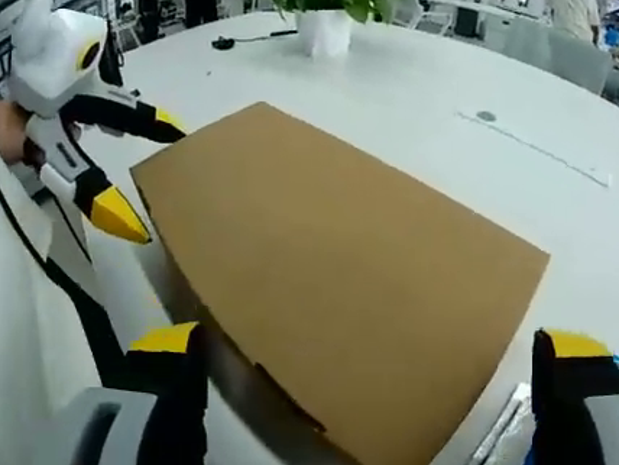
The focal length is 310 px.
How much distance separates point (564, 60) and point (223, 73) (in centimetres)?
119.3

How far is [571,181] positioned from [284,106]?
0.478 meters

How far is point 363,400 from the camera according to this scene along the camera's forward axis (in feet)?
0.364

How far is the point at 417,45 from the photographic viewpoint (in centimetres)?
77.2

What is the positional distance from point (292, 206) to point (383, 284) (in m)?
0.076

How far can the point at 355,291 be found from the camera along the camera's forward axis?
147 millimetres

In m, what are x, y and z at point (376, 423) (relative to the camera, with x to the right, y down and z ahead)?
(0.023, 0.078, 0.103)

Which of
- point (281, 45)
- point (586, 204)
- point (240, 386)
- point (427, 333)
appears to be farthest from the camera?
point (281, 45)

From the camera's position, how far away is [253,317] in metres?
0.141

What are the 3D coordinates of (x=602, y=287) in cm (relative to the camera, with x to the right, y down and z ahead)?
(29.4, 7.1, 20.3)

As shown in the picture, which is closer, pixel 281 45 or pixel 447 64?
pixel 447 64

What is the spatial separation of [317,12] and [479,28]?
4.111 m

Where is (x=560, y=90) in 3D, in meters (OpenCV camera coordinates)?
(0.678, -0.376, 0.557)

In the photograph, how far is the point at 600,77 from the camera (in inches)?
23.87

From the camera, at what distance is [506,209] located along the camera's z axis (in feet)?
0.959

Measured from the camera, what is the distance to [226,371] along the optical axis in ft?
0.696

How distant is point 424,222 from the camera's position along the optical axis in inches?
6.78

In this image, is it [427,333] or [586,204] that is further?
[586,204]

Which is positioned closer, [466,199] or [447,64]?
[466,199]

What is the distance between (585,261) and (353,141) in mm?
332

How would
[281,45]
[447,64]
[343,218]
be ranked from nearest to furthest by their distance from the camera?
[343,218] → [447,64] → [281,45]

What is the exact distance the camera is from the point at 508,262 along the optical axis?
0.480 ft

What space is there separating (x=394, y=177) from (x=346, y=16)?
0.627 meters
